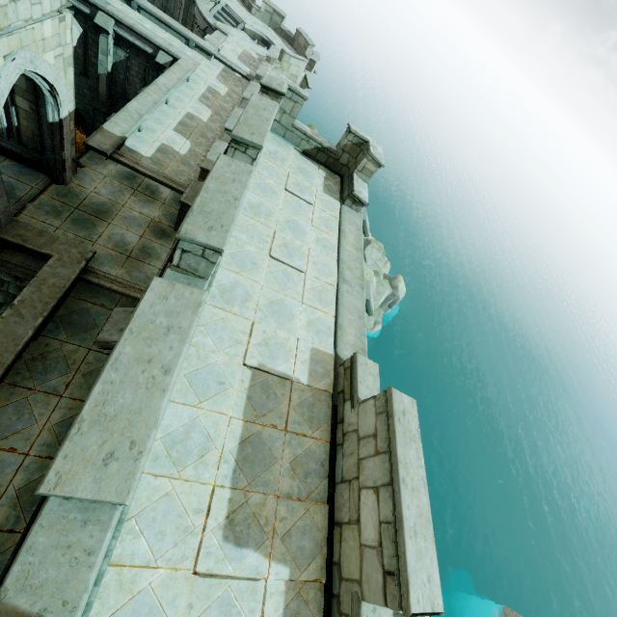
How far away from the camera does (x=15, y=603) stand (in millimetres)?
2434

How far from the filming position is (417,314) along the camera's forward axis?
55375mm

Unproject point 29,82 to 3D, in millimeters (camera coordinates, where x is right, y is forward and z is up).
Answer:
(-7234, 7996, 5860)

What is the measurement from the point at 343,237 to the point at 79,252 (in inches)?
292

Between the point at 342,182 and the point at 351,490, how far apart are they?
28.7ft

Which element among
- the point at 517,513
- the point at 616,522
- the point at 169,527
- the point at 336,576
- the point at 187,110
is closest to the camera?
the point at 169,527

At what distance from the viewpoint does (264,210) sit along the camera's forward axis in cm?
729

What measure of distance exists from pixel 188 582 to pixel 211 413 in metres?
1.82

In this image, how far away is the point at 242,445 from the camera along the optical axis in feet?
14.4

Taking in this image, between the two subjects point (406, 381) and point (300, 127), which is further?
point (406, 381)

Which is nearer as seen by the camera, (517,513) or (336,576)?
(336,576)

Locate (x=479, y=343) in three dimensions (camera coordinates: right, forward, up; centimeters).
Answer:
(4112, 7412, -845)

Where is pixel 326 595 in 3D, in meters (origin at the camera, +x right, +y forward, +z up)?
(0.23, 3.96, -3.68)

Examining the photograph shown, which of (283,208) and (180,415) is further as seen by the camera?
(283,208)

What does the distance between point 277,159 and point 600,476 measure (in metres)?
94.9

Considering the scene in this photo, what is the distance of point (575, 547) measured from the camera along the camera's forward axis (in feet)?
154

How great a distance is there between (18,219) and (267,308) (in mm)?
7779

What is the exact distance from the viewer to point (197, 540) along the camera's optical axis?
3.61 metres

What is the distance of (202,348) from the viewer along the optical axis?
15.8 ft

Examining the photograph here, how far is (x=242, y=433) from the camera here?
14.7ft

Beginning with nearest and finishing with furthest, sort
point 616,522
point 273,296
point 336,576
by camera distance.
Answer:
point 336,576 → point 273,296 → point 616,522

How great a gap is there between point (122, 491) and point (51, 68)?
9.78 metres

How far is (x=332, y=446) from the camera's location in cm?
506
